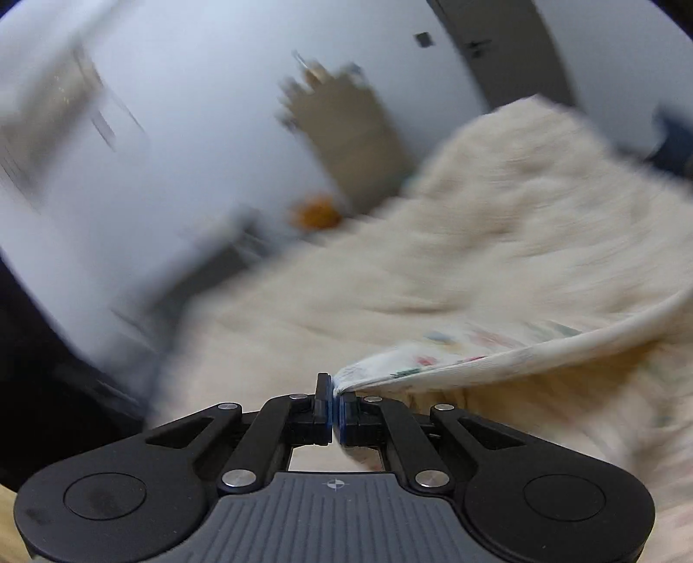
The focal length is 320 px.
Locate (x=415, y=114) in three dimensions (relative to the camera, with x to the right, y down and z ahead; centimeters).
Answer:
(40.6, -107.5, 156.2)

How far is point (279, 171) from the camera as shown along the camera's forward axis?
171.2 centimetres

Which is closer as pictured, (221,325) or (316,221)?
(221,325)

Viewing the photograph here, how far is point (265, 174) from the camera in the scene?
5.644 ft

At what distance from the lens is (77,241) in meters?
1.795

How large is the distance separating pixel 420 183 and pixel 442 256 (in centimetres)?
19.6

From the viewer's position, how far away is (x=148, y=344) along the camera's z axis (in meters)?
1.802

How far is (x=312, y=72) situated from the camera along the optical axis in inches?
47.59

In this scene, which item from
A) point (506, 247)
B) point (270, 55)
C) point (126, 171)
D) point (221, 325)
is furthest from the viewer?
point (126, 171)

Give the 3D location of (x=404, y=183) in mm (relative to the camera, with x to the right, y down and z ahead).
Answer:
(292, -582, 1441)

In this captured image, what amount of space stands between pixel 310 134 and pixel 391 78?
0.663 metres

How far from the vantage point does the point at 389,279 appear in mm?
694

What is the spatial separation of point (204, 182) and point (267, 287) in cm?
107.7

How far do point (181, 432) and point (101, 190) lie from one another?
2.382 meters

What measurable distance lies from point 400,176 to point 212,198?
1096mm

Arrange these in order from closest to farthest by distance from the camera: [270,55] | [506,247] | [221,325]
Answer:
1. [506,247]
2. [221,325]
3. [270,55]

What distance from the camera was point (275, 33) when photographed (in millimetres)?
1298

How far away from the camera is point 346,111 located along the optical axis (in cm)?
125.2

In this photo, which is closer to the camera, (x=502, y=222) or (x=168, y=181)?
(x=502, y=222)

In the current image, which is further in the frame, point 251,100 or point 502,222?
point 251,100

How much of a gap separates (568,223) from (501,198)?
0.160 metres

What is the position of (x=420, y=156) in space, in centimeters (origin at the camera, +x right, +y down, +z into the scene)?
(44.0, -85.3, 167.9)

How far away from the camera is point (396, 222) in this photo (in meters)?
0.781
